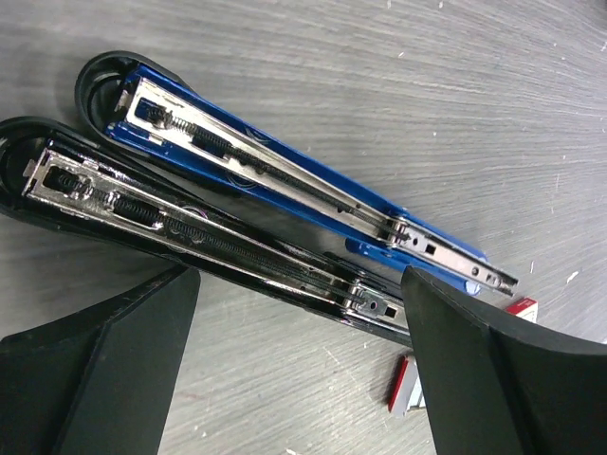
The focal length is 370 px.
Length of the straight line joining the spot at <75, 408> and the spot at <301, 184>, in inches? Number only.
4.0

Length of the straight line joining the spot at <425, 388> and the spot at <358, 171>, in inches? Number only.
4.4

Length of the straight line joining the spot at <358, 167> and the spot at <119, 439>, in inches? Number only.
6.0

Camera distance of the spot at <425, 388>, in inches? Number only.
4.7

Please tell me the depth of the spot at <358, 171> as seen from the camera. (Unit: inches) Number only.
7.7

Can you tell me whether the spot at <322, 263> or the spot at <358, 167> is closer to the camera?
spot at <322, 263>

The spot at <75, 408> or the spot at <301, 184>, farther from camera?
spot at <301, 184>

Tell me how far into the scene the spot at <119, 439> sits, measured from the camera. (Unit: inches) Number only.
3.5

